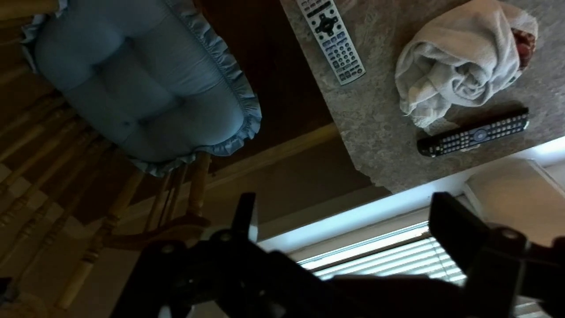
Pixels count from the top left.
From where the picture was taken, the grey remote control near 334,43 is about 54.1 centimetres away.
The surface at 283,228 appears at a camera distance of 100.4 centimetres.
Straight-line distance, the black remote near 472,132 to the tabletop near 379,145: 18.2 centimetres.
